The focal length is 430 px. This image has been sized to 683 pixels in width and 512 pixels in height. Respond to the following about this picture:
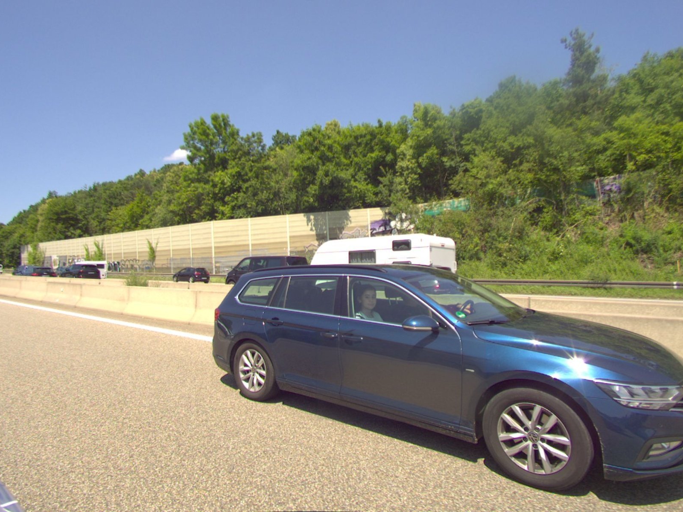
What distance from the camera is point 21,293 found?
59.8 feet

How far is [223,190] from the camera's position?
148 feet

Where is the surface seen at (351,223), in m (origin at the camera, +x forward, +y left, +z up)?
(41.44, -0.96, 3.06)

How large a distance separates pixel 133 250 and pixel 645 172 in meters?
52.8

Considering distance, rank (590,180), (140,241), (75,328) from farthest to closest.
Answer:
(140,241), (590,180), (75,328)

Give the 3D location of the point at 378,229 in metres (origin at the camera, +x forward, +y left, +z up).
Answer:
(41.07, -3.46, 2.43)

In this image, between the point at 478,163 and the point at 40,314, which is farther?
the point at 478,163

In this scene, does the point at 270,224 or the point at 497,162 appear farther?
the point at 270,224

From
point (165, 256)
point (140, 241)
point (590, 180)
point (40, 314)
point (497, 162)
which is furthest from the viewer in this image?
point (140, 241)

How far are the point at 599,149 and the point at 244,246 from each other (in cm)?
3073

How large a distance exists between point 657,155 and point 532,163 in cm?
755

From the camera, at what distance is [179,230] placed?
46894 millimetres

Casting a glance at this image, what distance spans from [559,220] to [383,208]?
1499 centimetres

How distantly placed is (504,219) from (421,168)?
14.6 metres

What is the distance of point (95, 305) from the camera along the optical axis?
13.3 m

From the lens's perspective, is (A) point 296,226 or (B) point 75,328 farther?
(A) point 296,226

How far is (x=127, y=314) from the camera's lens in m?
11.8

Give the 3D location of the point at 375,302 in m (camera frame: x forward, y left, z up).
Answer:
(5.27, -0.41, -0.55)

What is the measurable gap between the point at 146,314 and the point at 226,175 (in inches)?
1418

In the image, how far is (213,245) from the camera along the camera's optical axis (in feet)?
141

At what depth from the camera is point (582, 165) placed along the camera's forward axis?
34.4 m

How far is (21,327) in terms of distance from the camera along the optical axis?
9726 millimetres

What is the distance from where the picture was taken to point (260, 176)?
44053mm
